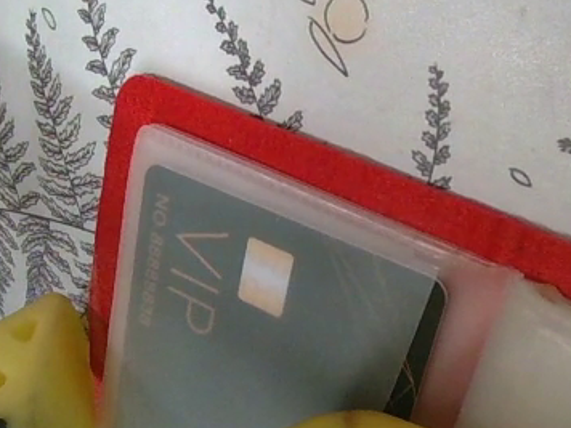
Which is closer to the camera if you compare point 95,286 and point 448,44?
Point 448,44.
Which is closer to the camera if you compare point 108,157 and point 536,331?
Point 536,331.
Which is closer to the camera if you compare point 31,100 and point 366,149?
Point 366,149.
Report the depth value at point 459,246.
0.083 m.
Point 31,100 is how far from point 536,331?
0.111 m.
What is the distance between point 448,44 and point 108,157, measured point to point?
0.067 m.
In the actual world, point 459,246 is how far from point 95,286?
0.077 m.
